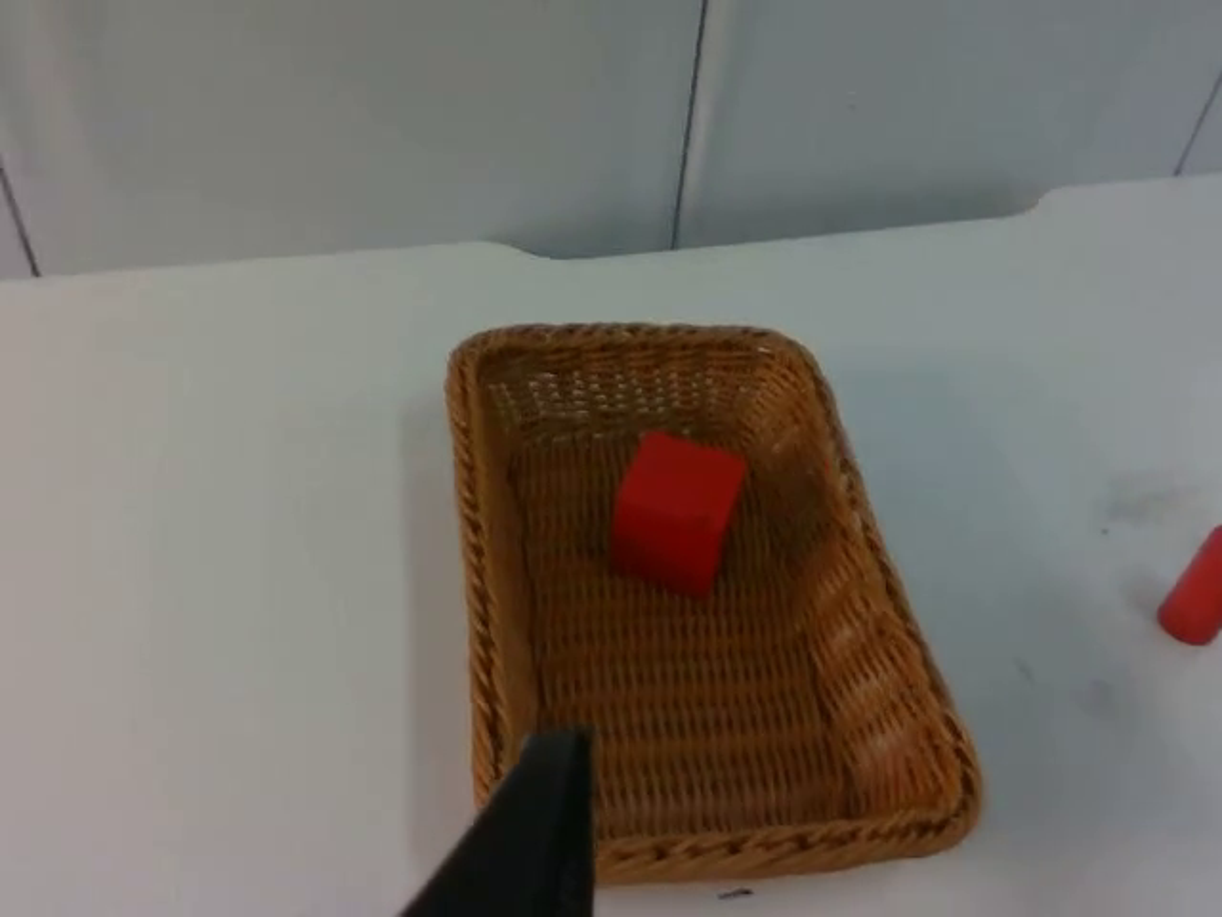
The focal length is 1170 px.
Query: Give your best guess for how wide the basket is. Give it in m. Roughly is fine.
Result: Best guess: 0.18 metres.
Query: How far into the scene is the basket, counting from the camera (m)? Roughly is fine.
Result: That's 0.47 metres.
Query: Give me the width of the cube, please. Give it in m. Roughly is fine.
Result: That'd be about 0.05 metres.
